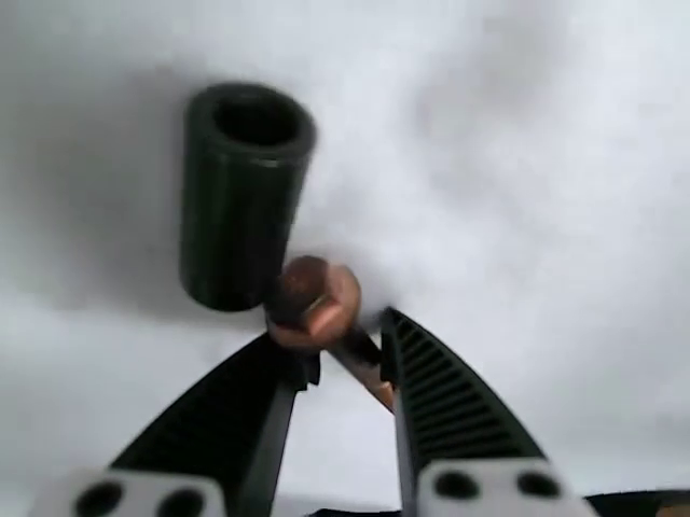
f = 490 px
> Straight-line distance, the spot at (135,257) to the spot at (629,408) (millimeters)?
Around 166 millimeters
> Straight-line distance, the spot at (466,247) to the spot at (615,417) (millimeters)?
Around 117 millimeters
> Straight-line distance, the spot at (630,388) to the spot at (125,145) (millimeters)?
Around 160 millimeters
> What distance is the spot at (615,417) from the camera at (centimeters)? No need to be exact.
Around 17 centimeters
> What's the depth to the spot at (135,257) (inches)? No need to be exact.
Around 4 inches
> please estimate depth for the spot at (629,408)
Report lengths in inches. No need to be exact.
Around 7 inches
